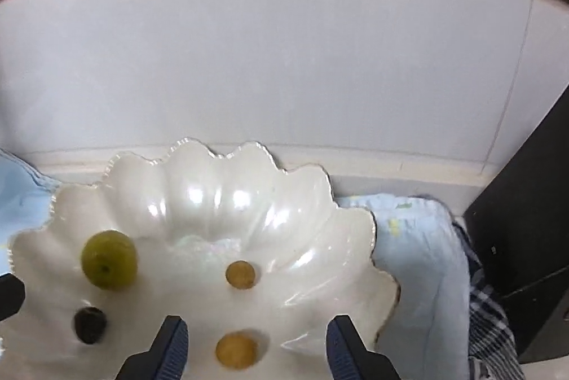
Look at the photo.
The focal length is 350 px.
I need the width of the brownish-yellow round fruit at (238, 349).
2.8 centimeters.
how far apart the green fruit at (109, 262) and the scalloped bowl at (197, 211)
9.5 centimeters.
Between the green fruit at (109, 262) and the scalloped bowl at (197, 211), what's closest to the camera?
The green fruit.
